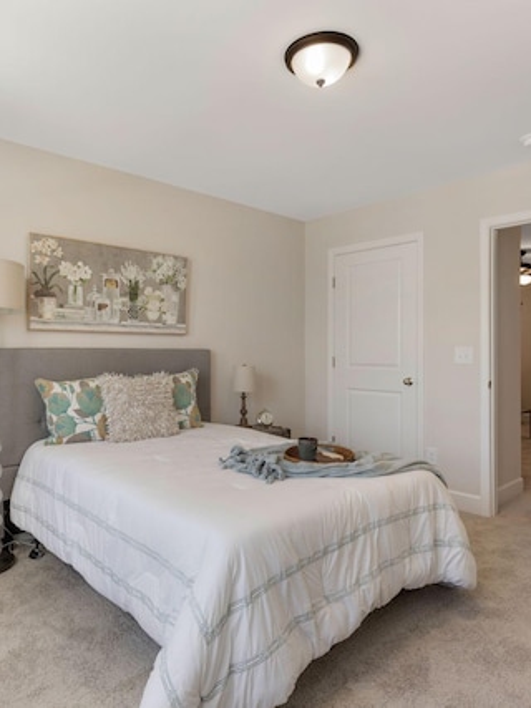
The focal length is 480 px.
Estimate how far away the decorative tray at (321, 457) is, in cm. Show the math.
Edge pixels: (284, 454), (355, 454)
True size ≈ 34.5 cm
Apparent size = 355 - 284 = 71 px
Depth = focal length · true size / apparent size = 480 · 34.5 / 71 = 233.2 cm
